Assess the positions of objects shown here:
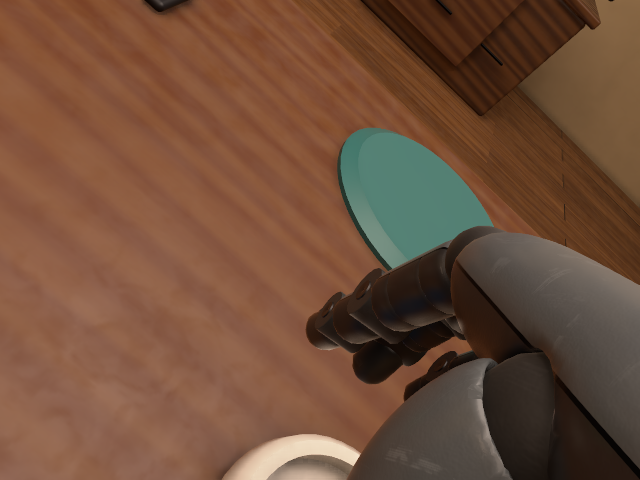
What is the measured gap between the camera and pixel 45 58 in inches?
20.46

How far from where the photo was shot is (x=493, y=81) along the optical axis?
2301mm

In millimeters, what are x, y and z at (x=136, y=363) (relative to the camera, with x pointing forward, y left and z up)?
(411, 134, -90)

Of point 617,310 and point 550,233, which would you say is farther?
point 550,233

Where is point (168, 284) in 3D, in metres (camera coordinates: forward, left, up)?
(0.466, 0.125, -0.037)

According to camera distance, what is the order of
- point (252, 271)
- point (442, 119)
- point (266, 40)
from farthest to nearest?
point (442, 119) → point (266, 40) → point (252, 271)

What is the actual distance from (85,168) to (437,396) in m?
0.46

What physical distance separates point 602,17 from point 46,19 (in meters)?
2.86

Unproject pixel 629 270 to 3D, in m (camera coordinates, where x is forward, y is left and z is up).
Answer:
(2.497, -1.367, -0.135)

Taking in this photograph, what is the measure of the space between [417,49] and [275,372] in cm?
209.9

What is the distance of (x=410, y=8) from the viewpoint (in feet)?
7.27

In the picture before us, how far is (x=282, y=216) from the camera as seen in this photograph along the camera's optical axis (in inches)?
23.64

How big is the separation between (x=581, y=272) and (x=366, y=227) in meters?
0.57

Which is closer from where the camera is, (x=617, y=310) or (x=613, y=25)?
(x=617, y=310)

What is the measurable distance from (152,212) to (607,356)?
464mm

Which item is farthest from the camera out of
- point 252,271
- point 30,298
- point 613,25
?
point 613,25

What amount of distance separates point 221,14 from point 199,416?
0.55 meters

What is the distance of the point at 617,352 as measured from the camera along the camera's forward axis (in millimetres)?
73

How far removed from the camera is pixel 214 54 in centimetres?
69.0

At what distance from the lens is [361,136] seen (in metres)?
0.77

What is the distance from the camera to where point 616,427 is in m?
0.07

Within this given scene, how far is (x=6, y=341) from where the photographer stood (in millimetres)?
366

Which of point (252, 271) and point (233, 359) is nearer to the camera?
point (233, 359)
